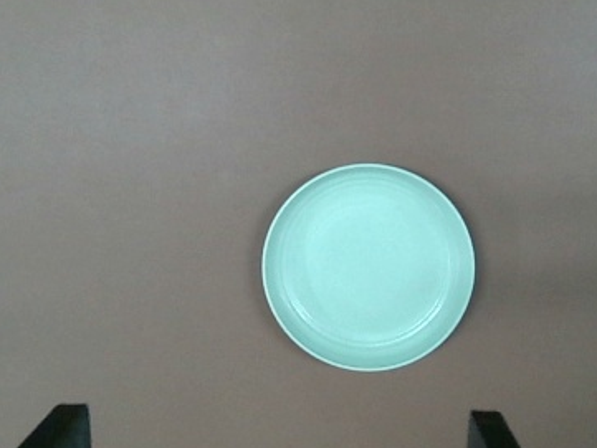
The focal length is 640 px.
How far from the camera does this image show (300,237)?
62.4 cm

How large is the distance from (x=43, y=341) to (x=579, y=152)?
22.21 inches

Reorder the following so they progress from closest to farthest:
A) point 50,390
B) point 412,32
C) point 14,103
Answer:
point 412,32 < point 14,103 < point 50,390

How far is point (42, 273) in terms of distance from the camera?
658mm

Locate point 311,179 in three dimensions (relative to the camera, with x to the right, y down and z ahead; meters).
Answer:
(0.013, -0.042, 0.593)

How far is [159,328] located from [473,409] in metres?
0.33

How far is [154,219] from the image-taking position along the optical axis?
640mm

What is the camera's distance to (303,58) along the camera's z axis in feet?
1.98

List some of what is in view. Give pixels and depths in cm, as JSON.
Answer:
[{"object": "mint plate", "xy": [366, 268], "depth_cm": 62.4}]

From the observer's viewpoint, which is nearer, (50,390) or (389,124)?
(389,124)

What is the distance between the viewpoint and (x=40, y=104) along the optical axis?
632 mm

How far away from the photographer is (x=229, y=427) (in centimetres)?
66.6

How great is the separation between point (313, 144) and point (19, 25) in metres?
0.31

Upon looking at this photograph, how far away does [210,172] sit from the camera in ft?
2.06

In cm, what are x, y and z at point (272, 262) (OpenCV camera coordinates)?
(-2.5, 3.6, 61.7)

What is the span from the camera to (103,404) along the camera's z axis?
674 millimetres

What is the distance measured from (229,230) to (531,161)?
29.9cm

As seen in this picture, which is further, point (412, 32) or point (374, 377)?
point (374, 377)
